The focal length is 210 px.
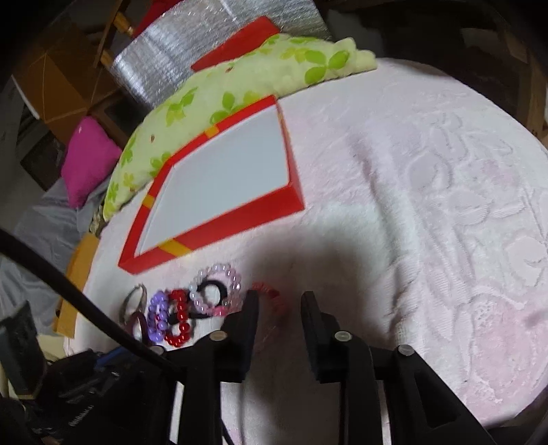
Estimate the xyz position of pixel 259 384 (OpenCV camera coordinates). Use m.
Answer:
(-0.012, 0.095, 0.116)

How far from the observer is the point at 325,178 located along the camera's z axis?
0.18 m

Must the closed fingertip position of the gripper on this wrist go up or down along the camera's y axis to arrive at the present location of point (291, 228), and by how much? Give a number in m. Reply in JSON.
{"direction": "up", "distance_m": 0.047}

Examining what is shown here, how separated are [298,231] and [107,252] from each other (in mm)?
494

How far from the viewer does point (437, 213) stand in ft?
0.38

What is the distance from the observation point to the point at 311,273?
14.0cm

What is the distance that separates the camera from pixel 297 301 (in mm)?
134

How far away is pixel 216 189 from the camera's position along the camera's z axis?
9.68 inches

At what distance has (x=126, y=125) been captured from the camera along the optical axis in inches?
29.87

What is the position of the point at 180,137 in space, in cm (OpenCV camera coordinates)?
(-22.2, -23.9, 40.3)

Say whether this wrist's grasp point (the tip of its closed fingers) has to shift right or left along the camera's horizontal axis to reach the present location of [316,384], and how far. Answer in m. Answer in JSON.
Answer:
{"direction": "right", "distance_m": 0.022}

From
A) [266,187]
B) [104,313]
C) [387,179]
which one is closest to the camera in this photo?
[387,179]

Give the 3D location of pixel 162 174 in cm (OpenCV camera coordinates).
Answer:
(-23.5, -13.7, 36.7)

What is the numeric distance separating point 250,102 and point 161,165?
267mm

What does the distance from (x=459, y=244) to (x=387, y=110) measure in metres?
0.20

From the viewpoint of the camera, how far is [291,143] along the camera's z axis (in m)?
0.24

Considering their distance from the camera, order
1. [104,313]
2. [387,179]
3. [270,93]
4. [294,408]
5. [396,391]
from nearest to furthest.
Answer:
1. [396,391]
2. [294,408]
3. [387,179]
4. [104,313]
5. [270,93]

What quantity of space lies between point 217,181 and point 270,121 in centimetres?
13.3

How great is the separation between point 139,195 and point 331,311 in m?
0.56

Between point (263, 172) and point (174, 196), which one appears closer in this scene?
point (263, 172)

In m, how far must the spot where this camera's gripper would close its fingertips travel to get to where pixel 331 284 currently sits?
0.03

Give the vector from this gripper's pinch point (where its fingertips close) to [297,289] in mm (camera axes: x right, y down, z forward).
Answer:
(12, -4, 9)

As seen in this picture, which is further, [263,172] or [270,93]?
[270,93]

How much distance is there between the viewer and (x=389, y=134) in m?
0.18

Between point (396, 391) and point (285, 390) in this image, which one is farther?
point (285, 390)

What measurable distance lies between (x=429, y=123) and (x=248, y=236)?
23.5 cm

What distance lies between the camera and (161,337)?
0.517 feet
